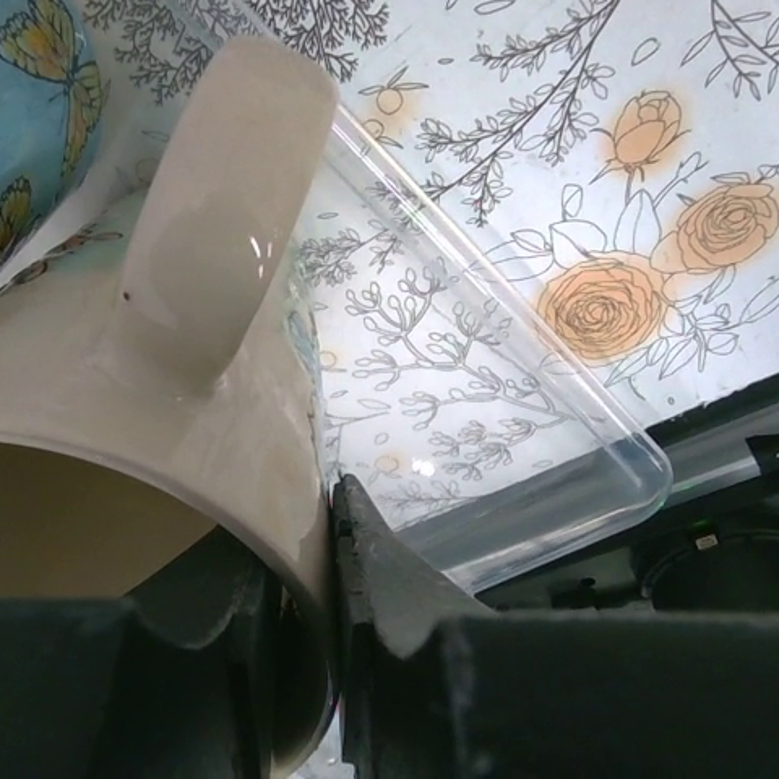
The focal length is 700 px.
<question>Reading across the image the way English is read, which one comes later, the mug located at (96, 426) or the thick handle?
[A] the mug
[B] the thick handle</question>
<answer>[B] the thick handle</answer>
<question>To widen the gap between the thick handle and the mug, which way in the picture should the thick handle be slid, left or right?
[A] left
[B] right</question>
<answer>[B] right</answer>
